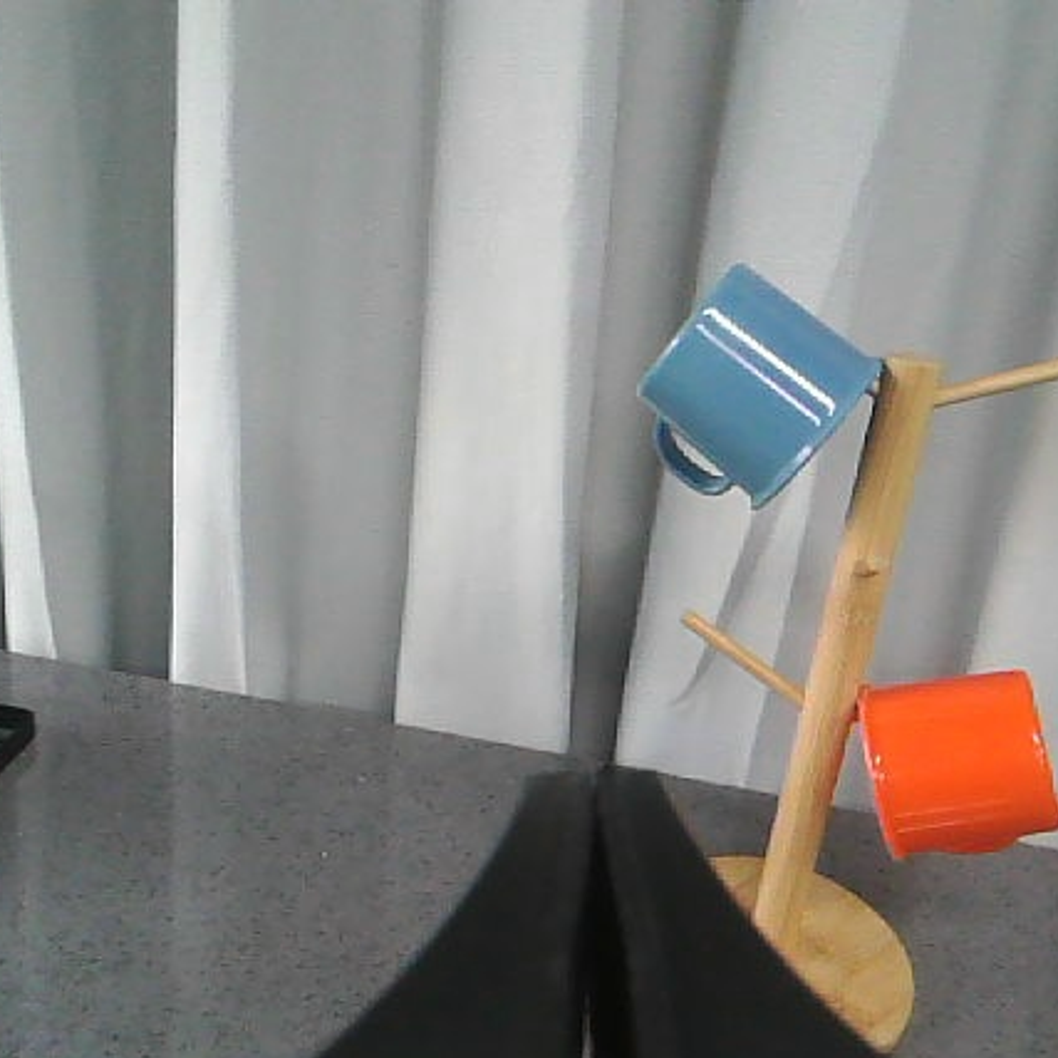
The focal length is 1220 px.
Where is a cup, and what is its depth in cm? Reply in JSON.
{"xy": [754, 382], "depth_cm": 44.2}
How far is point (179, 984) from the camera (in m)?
0.515
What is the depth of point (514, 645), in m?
0.687
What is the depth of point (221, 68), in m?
0.558
